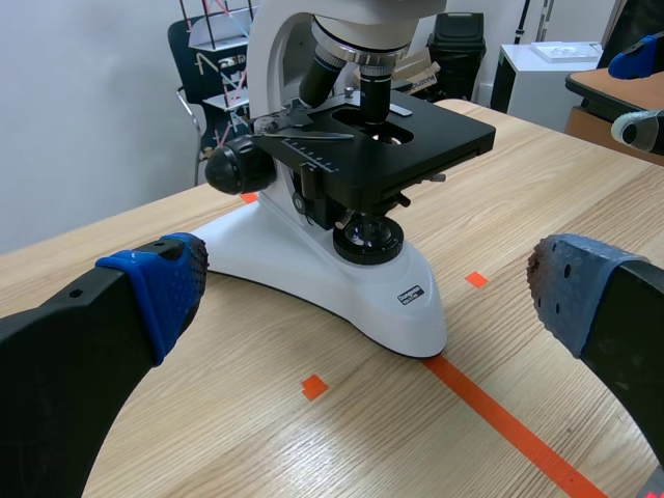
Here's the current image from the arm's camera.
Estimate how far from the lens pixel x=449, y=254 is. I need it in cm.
Measured from the camera, pixel x=449, y=254 is 47.7 cm away.
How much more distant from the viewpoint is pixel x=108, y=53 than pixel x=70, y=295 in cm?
The offset in depth of pixel x=108, y=53 relative to pixel x=70, y=295 is 114.7 cm.
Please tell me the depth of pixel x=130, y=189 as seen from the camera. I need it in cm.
The z-distance from the camera to pixel x=130, y=189 is 144.7 cm.
